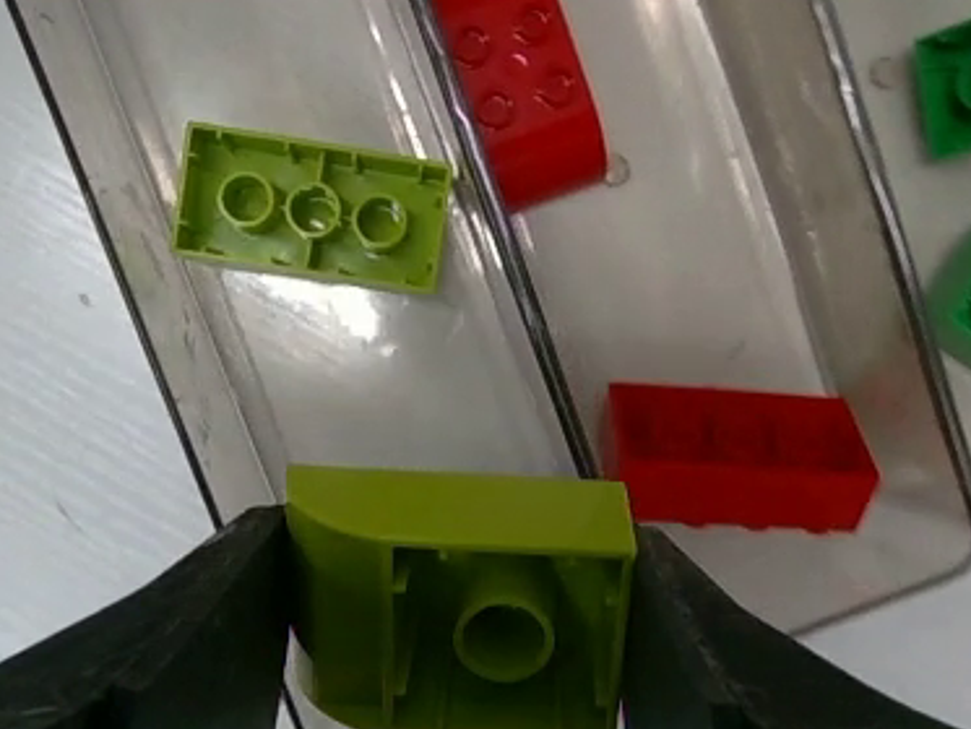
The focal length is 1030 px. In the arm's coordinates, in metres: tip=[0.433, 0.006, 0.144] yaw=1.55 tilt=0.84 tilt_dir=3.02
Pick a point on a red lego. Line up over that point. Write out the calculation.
Red lego: at (498, 3)
Spot straight below the gripper: (453, 543)
Offset right in the picture: about 0.017 m
Offset up in the picture: about 0.115 m
Picture right, in the arm's axes = (cos(yaw), sin(yaw)) = (cos(1.55), sin(1.55)) = (0.021, 1.000)
Picture up, in the arm's axes = (-sin(yaw), cos(yaw)) = (-1.000, 0.021)
Move = offset right * picture right + offset up * picture up = 0.017 * (0.021, 1.000) + 0.115 * (-1.000, 0.021) = (-0.115, 0.019) m
Target = tip + move = (0.433, 0.006) + (-0.115, 0.019) = (0.318, 0.025) m
Length of the move = sqrt((-0.115)^2 + 0.019^2) = 0.117 m
Lined up before the move (within 0.02 m)? 0.117 >= 0.02, so no
